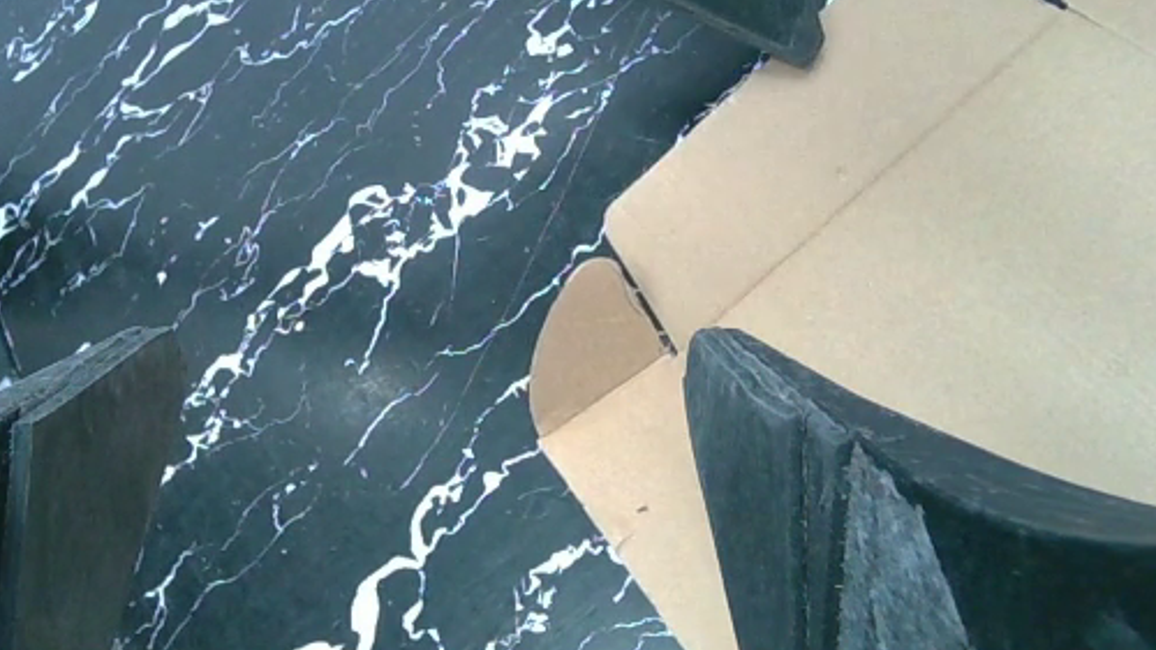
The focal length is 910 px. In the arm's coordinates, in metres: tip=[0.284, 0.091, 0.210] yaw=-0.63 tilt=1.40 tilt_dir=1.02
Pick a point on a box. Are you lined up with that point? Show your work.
Box: at (960, 213)
Where the gripper would land if it went straight down: (679, 540)
Gap right in the picture: about 0.108 m
Gap up in the picture: about 0.096 m
Picture right, in the arm's axes = (cos(yaw), sin(yaw)) = (cos(-0.63), sin(-0.63)) = (0.808, -0.589)
Picture up, in the arm's axes = (-sin(yaw), cos(yaw)) = (0.589, 0.808)
Move = gap right * picture right + gap up * picture up = 0.108 * (0.808, -0.589) + 0.096 * (0.589, 0.808) = (0.144, 0.014) m
Target = tip + move = (0.284, 0.091) + (0.144, 0.014) = (0.428, 0.105) m
Length of the move = sqrt(0.144^2 + 0.014^2) = 0.145 m
Lined up (within 0.02 m)? 0.145 >= 0.02, so no
